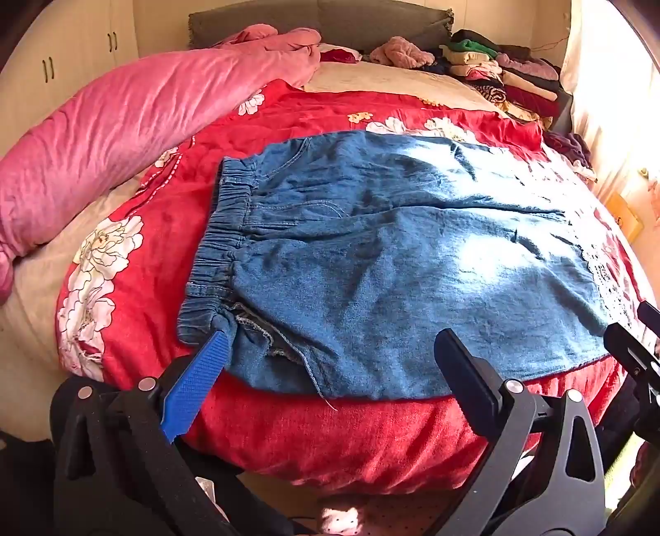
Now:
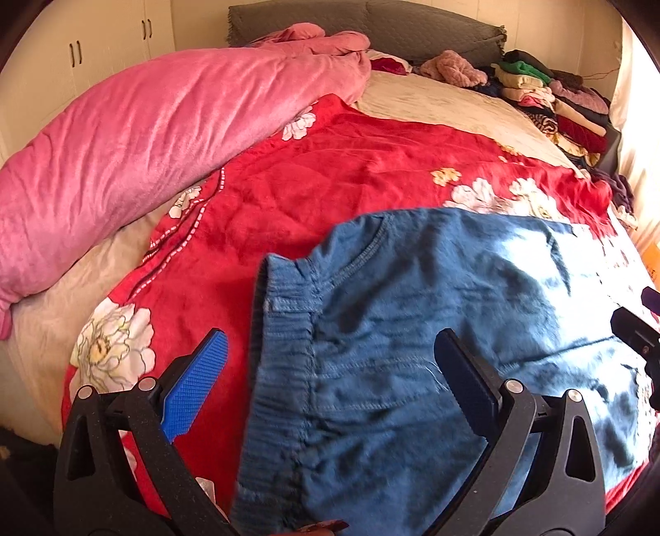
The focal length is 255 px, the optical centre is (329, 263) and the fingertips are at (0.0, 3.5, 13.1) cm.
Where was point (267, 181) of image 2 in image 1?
[226, 135]
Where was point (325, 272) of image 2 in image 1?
[260, 165]
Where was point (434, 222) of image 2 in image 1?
[342, 137]
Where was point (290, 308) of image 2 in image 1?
[236, 181]
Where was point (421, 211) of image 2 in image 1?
[333, 133]
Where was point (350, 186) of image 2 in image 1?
[285, 129]
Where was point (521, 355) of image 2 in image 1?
[414, 200]
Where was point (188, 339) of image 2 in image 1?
[168, 221]
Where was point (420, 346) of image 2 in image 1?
[327, 198]
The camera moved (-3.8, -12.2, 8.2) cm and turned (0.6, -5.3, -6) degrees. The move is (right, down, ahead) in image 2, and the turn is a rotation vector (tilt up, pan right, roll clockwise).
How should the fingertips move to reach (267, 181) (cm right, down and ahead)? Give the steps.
Match in image 1: (226, 135)
Lens distortion: too large to triangulate
Estimated depth ≈ 29.2 cm
Right of the camera ≈ -7.6 cm
Down from the camera ≈ -10.0 cm
Offset = (right, down, depth) - fingertips = (-7.6, -10.0, 29.2) - (0.0, 3.5, 13.1) = (-7.6, -13.5, 16.1) cm
Between the fingers? no
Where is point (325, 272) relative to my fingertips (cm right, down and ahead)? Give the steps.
Match in image 1: (260, 165)
Lens distortion: too large to triangulate
Estimated depth ≈ 19.5 cm
Right of the camera = (x - centre x) × depth / focal length = (325 - 329) × 19.5 / 255 = -0.3 cm
Down from the camera = (y - centre y) × depth / focal length = (272 - 263) × 19.5 / 255 = 0.7 cm
Offset = (right, down, depth) - fingertips = (-0.3, 0.7, 19.5) - (0.0, 3.5, 13.1) = (-0.3, -2.8, 6.4) cm
Between the fingers? no
